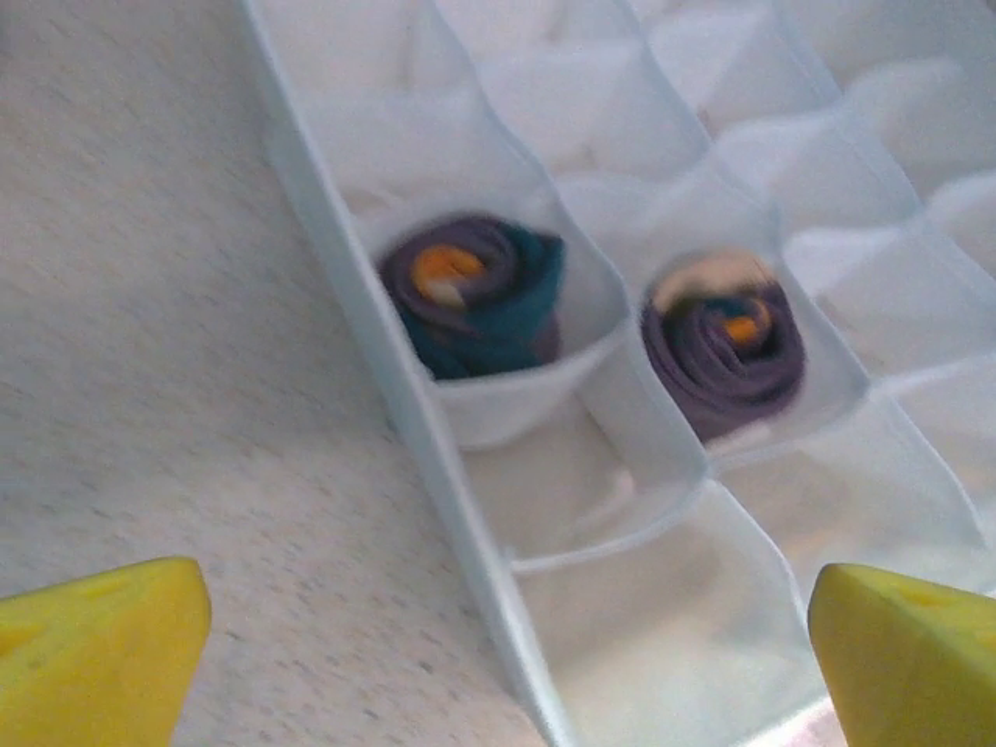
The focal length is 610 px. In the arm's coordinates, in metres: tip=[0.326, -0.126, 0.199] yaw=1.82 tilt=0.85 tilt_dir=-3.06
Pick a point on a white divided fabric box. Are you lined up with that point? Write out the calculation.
White divided fabric box: pixel (817, 136)
Where the gripper would land if lowered vertically: (430, 601)
Error right in the image ~ 0.171 m
Error up in the image ~ 0.209 m
Image right, in the arm's axes = (cos(yaw), sin(yaw)) = (cos(1.82), sin(1.82)) = (-0.247, 0.969)
Image up, in the arm's axes = (-sin(yaw), cos(yaw)) = (-0.969, -0.247)
Move = error right * image right + error up * image up = 0.171 * (-0.247, 0.969) + 0.209 * (-0.969, -0.247) = (-0.245, 0.114) m
New position = tip + move = (0.326, -0.126) + (-0.245, 0.114) = (0.081, -0.012) m
Length of the move = sqrt((-0.245)**2 + 0.114**2) = 0.270 m
Lined up (within 0.02 m)? 0.270 >= 0.02, so no
